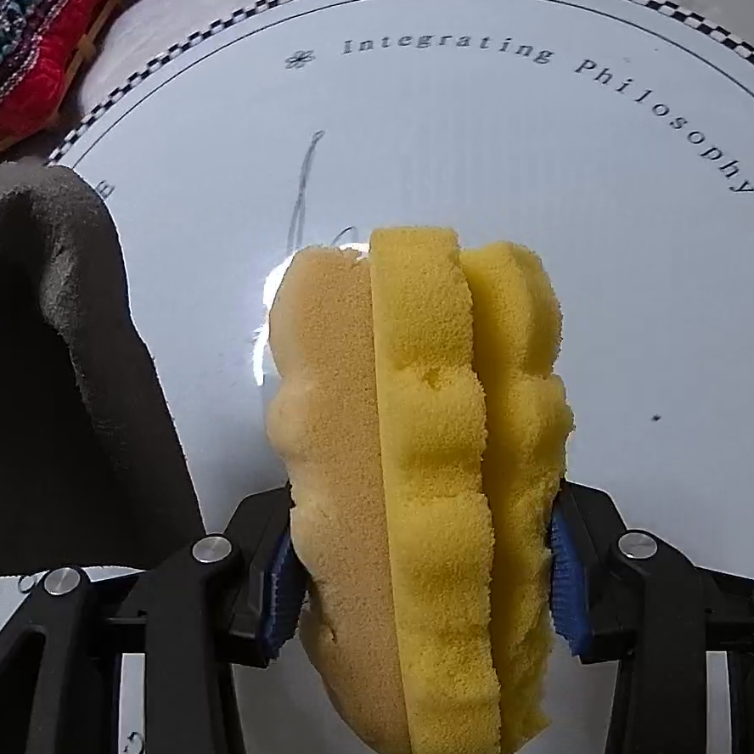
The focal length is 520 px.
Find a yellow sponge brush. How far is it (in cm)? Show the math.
Location: (433, 415)
Endpoints: (385, 503), (484, 497)
Apparent size = sqrt((484 - 385)^2 + (503 - 497)^2) = 99 px
True size ≈ 1.6 cm
Distance from the camera = focal length * true size / apparent size = 520 * 1.6 / 99 = 8.4 cm
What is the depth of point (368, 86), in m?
0.353
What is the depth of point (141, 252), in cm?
32.9
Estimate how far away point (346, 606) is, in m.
0.077
